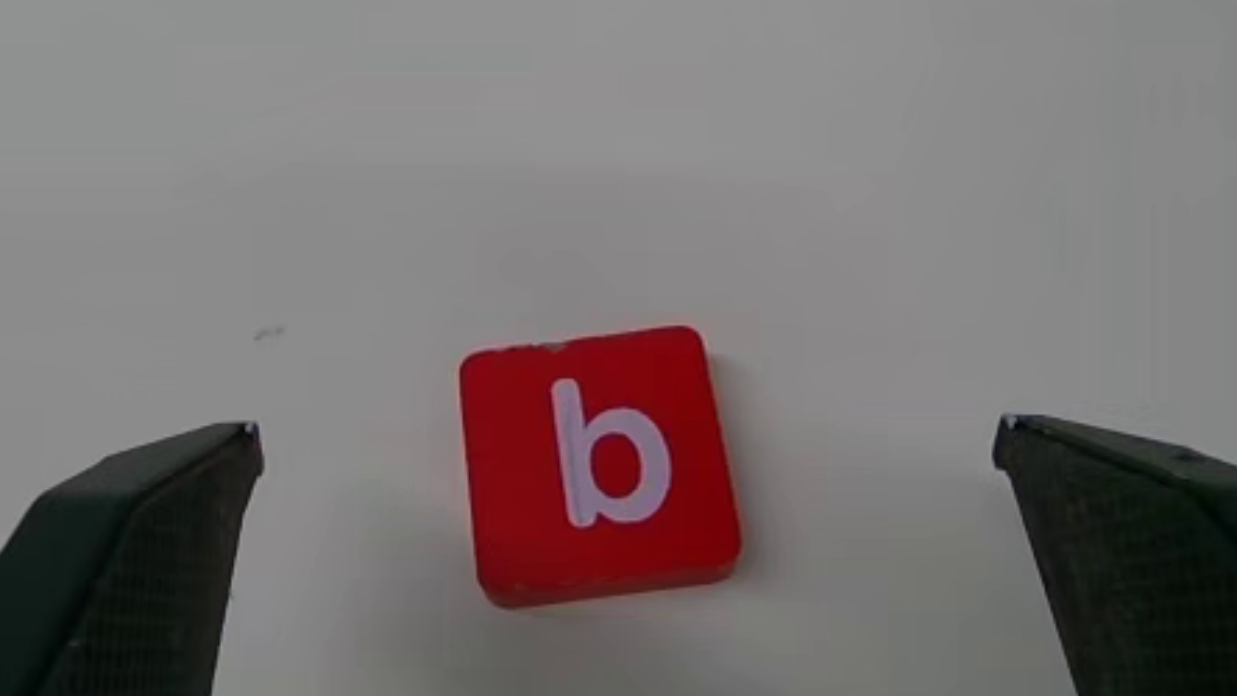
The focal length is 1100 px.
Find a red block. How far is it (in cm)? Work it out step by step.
Position in the image: (597, 460)
Endpoints: (581, 341), (614, 595)
Apparent size = √((614 - 581)² + (595 - 341)²) = 256 px
Actual size ≈ 3.2 cm
Depth = focal length · actual size / apparent size = 1100 · 3.2 / 256 = 13.8 cm
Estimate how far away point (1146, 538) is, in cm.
7.9
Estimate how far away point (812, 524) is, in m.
0.137
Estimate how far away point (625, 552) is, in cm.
12.9
